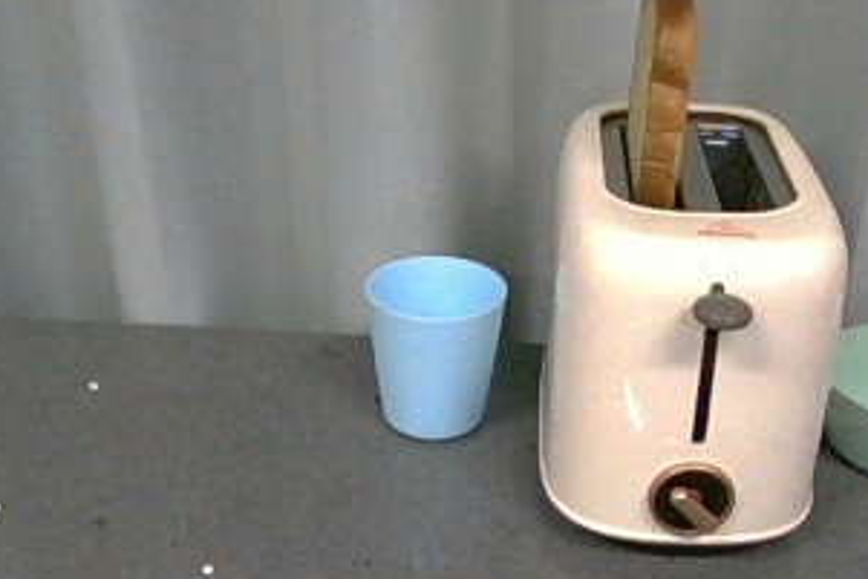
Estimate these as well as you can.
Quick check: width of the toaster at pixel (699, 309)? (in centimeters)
12.8 cm

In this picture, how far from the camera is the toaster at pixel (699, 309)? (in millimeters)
473 mm

